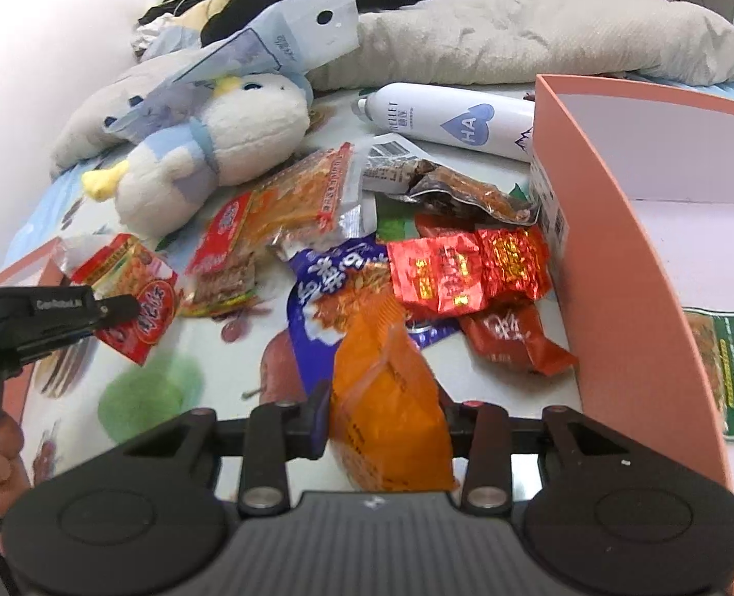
1. What distance is the spot at 363,404 from the camera at? Give it in inches.
About 3.9 in
2. Distance between the salmon-pink box at pixel 628,266 and the orange snack bag at pixel 388,404 please
Give it in inches.
About 4.4 in
3. What distance separates the spot at 479,154 from the camera? Give it in inches.
About 13.6 in
4. The white spray bottle at pixel 452,121 and the salmon-pink box at pixel 628,266: which one is nearer to the camera?
The salmon-pink box
5. Looking at this photo, what's the depth of the orange snack bag at pixel 388,404? Give it in inches.
About 3.7 in
6. which of the spot at 366,191 and the spot at 676,452 does the camera see from farther away
The spot at 366,191
7. Which one is closer to the lens, the spot at 475,303 or the spot at 576,454, in this image?
The spot at 576,454
